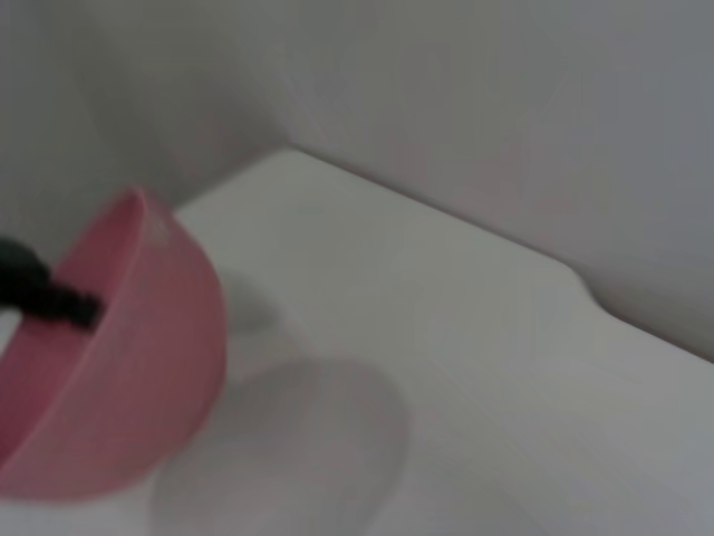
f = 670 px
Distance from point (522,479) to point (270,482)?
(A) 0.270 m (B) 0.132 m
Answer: B
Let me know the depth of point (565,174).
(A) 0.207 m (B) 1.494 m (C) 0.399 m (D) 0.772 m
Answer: C
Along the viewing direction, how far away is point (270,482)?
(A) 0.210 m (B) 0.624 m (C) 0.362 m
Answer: C
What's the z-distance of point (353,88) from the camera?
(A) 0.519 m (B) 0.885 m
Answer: A
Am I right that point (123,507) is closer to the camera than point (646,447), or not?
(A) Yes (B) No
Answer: B
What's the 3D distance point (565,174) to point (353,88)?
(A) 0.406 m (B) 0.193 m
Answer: B
